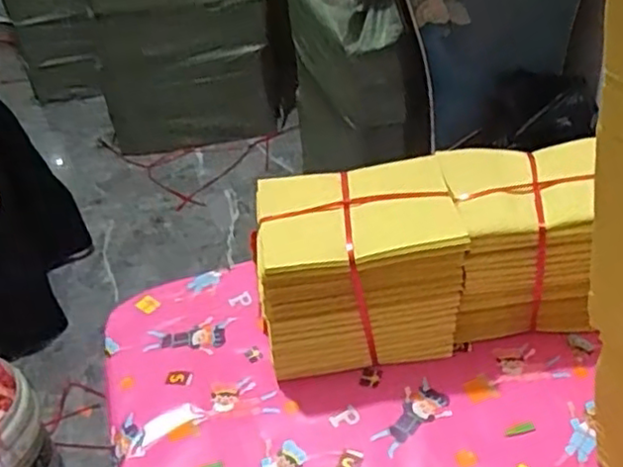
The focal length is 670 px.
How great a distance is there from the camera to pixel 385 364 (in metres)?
0.593

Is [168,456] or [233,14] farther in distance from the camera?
[233,14]

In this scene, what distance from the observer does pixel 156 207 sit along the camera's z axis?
2003mm

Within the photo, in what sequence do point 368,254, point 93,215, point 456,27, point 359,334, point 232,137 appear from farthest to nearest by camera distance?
point 232,137 → point 93,215 → point 456,27 → point 359,334 → point 368,254

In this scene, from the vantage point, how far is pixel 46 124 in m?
2.470

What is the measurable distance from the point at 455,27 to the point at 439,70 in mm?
94

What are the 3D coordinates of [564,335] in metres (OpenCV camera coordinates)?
(0.234, 0.095, 0.604)

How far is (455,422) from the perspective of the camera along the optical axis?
547 millimetres

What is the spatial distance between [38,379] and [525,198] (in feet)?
4.494

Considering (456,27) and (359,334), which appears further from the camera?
(456,27)

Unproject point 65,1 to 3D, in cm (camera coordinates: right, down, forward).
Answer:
(-79.8, -75.7, 231.4)

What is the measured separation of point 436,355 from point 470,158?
177mm

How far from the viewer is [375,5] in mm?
1210

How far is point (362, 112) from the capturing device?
1419mm

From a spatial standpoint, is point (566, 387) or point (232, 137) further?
point (232, 137)

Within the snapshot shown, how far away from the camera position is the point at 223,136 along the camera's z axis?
231.5cm

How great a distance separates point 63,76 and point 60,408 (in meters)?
1.495

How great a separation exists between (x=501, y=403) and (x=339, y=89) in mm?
1014

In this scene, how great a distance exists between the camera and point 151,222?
1954mm

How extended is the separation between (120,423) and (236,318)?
0.143 metres

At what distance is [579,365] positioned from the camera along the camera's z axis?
0.579m

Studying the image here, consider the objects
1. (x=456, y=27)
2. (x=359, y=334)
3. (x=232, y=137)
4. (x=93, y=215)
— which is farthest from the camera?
(x=232, y=137)

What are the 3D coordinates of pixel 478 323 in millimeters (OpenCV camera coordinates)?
(149, 80, 583)
